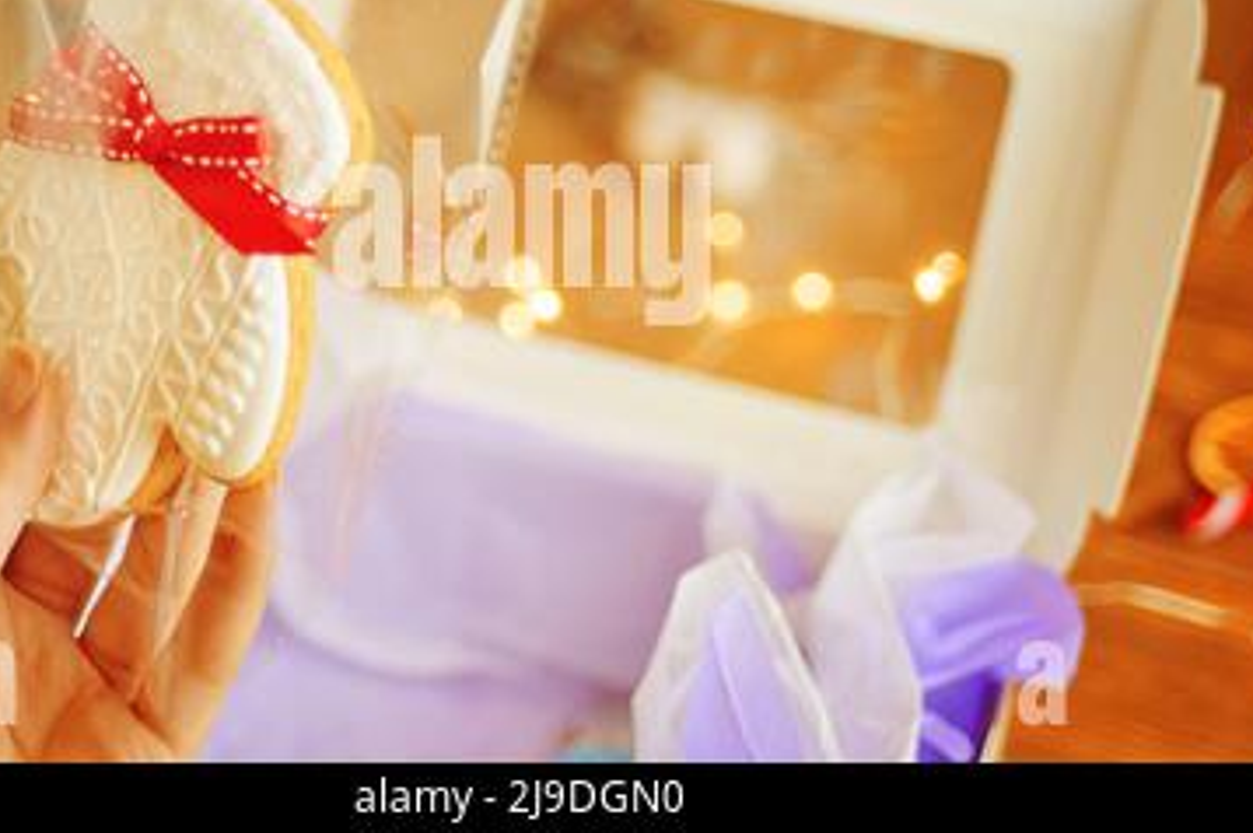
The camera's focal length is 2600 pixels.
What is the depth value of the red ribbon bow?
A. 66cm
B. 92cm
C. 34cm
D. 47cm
D.
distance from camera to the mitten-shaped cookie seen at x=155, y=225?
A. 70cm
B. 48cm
B.
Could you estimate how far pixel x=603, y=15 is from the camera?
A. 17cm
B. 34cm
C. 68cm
C.
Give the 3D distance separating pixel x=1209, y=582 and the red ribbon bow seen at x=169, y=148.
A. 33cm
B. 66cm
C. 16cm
A.
